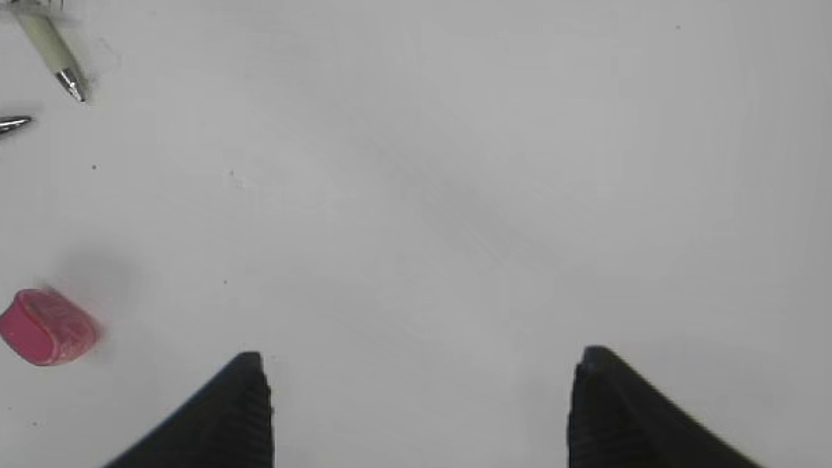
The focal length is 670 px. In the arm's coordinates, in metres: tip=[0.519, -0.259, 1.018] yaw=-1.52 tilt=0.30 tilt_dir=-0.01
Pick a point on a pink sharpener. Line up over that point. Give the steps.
Pink sharpener: pixel (44, 326)
Going straight down, the gripper lands at: (400, 222)
Gap right in the image ~ -0.163 m
Gap up in the image ~ -0.042 m
Image right, in the arm's axes = (cos(yaw), sin(yaw)) = (cos(-1.52), sin(-1.52)) = (0.051, -0.999)
Image up, in the arm's axes = (-sin(yaw), cos(yaw)) = (0.999, 0.051)
Move = gap right * image right + gap up * image up = -0.163 * (0.051, -0.999) + (-0.042) * (0.999, 0.051) = (-0.050, 0.161) m
Target = tip + move = (0.519, -0.259) + (-0.050, 0.161) = (0.469, -0.098) m
Distance to move = sqrt((-0.050)**2 + 0.161**2) = 0.169 m
Lined up before the move (within 0.02 m)? 0.169 >= 0.02, so no
